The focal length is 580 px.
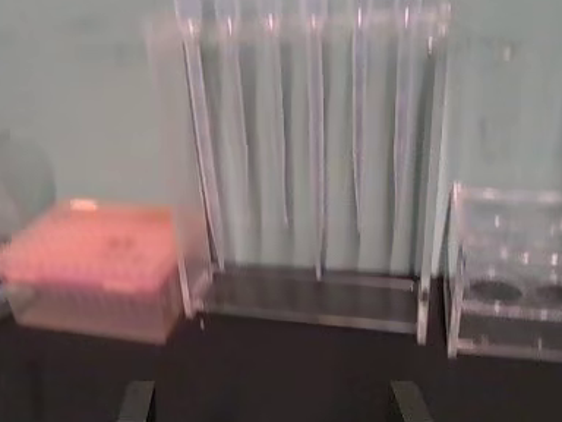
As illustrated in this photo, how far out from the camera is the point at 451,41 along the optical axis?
33.5 cm

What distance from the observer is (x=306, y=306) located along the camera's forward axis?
380 mm

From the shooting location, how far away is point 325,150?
1.230ft

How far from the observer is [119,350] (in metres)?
0.35

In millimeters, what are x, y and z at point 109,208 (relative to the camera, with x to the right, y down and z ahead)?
(-125, -2, 412)

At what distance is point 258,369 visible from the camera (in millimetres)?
330

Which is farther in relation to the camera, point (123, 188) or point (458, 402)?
point (123, 188)

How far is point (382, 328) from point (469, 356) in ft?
0.17

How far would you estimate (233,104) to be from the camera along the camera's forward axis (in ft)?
1.21

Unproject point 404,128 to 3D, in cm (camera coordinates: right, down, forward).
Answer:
(7.4, -5.0, 35.3)

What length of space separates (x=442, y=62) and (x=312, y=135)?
0.09m

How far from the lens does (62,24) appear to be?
14.92 inches

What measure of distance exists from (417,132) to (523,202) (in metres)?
0.08

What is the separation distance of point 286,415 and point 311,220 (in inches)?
5.69

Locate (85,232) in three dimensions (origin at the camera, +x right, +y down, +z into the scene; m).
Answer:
(-0.132, 0.014, 0.383)

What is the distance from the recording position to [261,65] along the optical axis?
1.160ft

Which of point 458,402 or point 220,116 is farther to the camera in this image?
point 220,116

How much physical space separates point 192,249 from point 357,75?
154 millimetres

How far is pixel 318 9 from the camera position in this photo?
0.33 meters

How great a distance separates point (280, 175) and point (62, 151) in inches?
6.70
